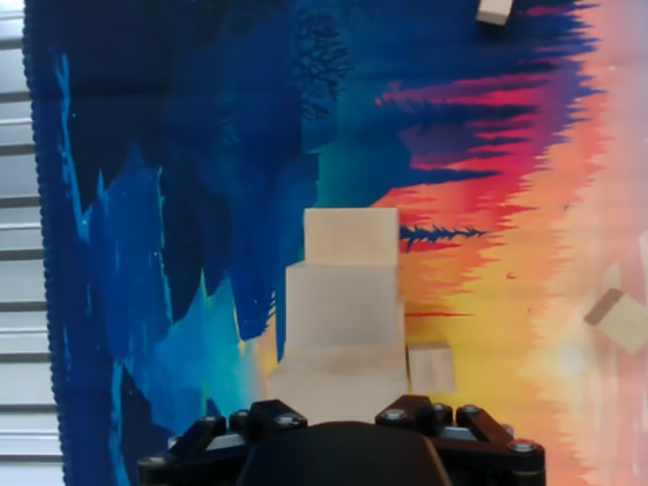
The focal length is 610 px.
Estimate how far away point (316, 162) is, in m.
0.445
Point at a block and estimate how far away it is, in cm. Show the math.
Location: (350, 235)
Edges: (305, 236), (398, 236)
Apparent size = 398 - 305 = 93 px
Actual size ~ 5.9 cm
Depth = focal length * actual size / apparent size = 610 * 5.9 / 93 = 38.7 cm
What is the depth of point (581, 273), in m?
0.429
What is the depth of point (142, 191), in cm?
46.0
